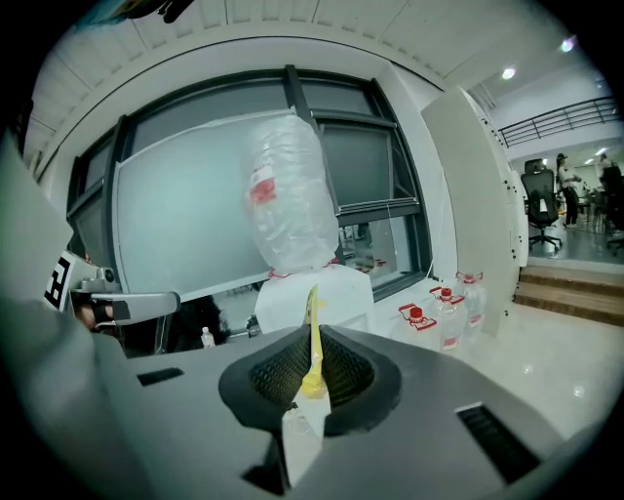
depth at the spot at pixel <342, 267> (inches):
21
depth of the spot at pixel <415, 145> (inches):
43
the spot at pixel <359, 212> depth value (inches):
42
